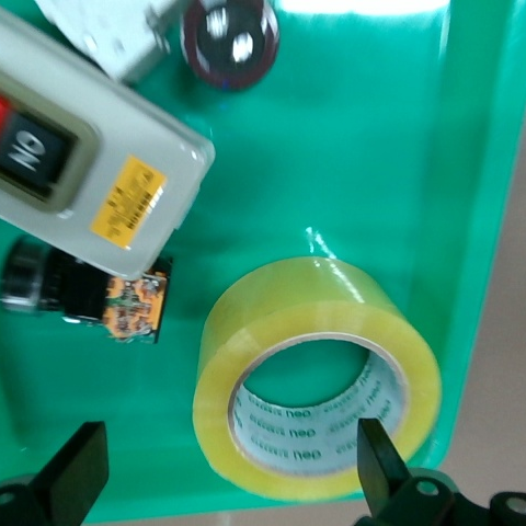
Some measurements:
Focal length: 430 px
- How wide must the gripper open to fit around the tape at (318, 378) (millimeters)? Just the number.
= 106
